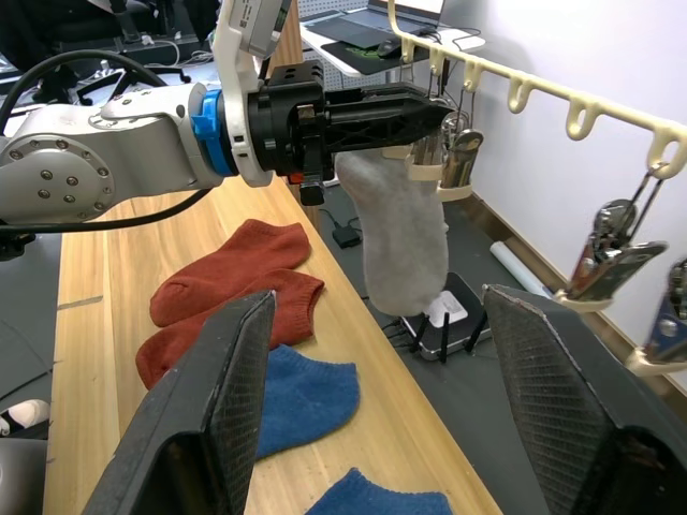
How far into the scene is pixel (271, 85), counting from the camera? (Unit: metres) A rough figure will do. 0.24 metres.
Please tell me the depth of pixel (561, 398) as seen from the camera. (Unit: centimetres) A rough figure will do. 7 centimetres.
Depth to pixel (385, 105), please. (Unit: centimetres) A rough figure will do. 24 centimetres.
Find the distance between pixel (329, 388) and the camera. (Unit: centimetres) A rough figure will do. 35 centimetres.
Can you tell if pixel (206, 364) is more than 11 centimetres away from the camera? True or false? False.
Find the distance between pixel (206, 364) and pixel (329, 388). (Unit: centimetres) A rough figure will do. 30 centimetres.
